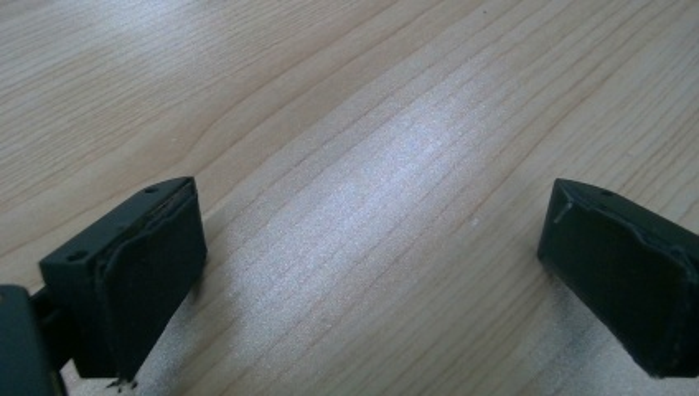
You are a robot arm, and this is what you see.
What is the distance between the camera and pixel (483, 200)?
Answer: about 0.106 meters
farther from camera: pixel (182, 357) or pixel (523, 78)?
Answer: pixel (523, 78)
Tell me the distance between the camera and pixel (404, 94).
Answer: about 0.120 meters
Pixel (142, 175) vs pixel (124, 32), which is nearer the lens?
Answer: pixel (142, 175)
Is distance camera to pixel (266, 282) smaller than 0.2 meters? True or false?
Answer: true
If I drew a straight line from pixel (523, 78) to pixel (483, 200), how long would it be?
Answer: about 0.051 meters
